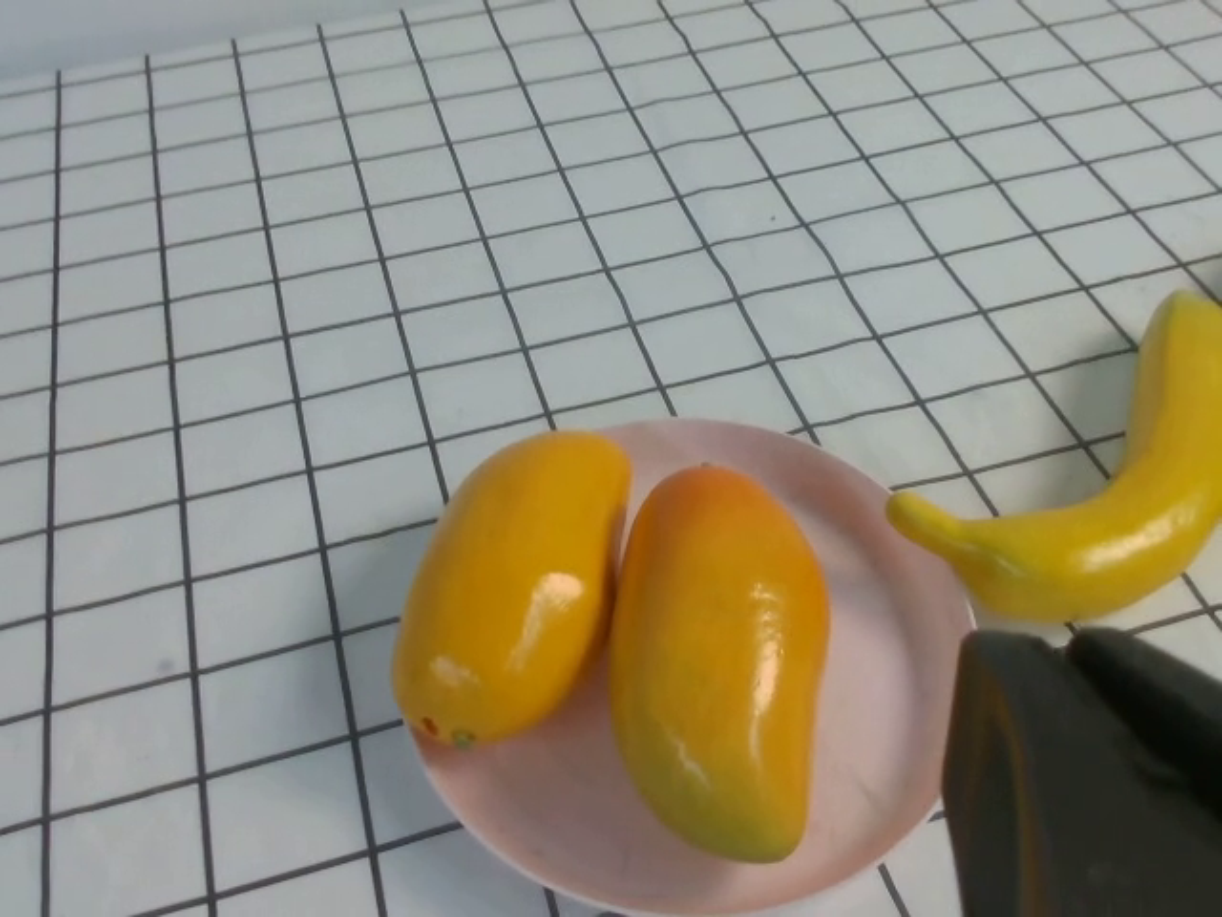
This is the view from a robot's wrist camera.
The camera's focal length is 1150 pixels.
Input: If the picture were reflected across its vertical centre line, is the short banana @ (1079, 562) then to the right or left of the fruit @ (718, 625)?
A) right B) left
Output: B)
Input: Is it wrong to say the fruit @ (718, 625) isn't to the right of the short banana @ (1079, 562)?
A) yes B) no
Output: B)
